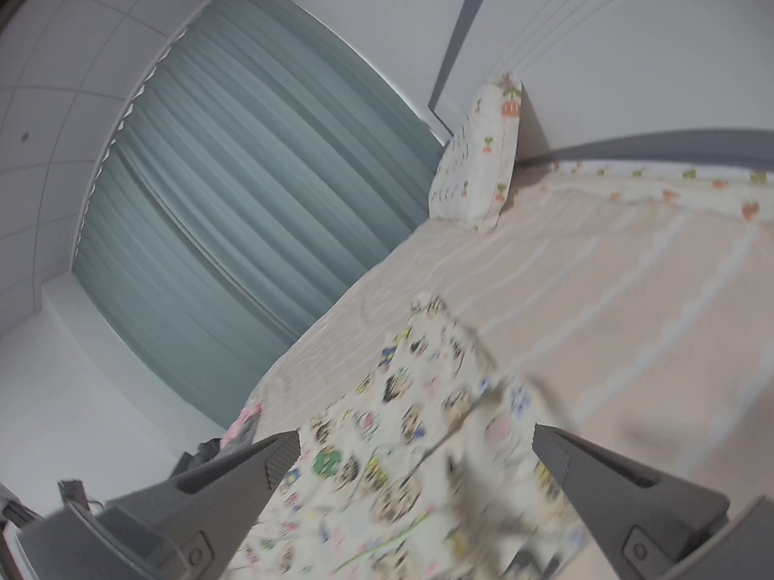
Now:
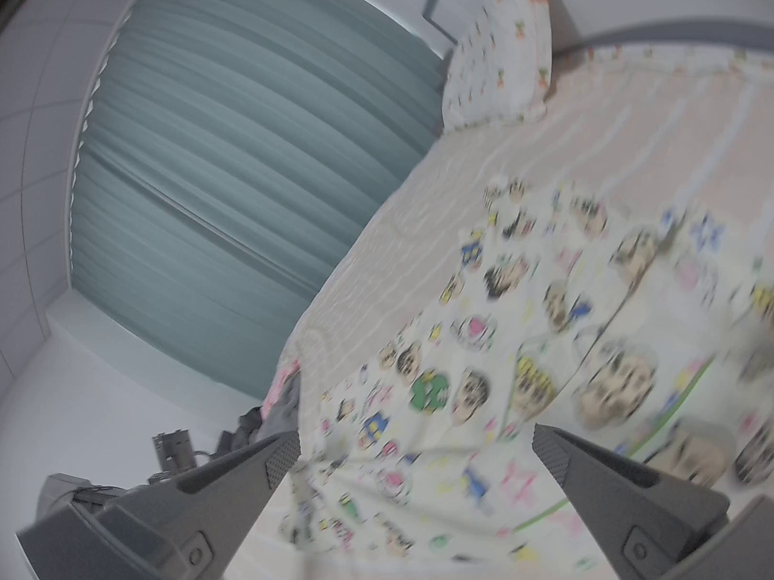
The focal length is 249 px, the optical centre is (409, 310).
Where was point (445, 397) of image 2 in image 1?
[336, 469]
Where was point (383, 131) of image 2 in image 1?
[380, 204]
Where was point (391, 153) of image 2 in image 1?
[386, 227]
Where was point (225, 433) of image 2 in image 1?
[185, 455]
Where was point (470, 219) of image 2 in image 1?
[403, 322]
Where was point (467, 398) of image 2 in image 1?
[343, 474]
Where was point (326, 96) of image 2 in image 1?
[335, 163]
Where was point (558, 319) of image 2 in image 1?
[407, 434]
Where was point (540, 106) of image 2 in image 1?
[493, 219]
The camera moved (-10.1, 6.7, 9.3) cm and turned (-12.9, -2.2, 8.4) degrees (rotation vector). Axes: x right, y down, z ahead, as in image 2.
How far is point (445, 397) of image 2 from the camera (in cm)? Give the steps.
In image 1: (336, 469)
Lens distortion: too large to triangulate
Estimated depth ≈ 25.2 cm
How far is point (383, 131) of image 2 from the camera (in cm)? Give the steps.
In image 1: (380, 204)
Lens distortion: too large to triangulate
Estimated depth ≈ 126.1 cm
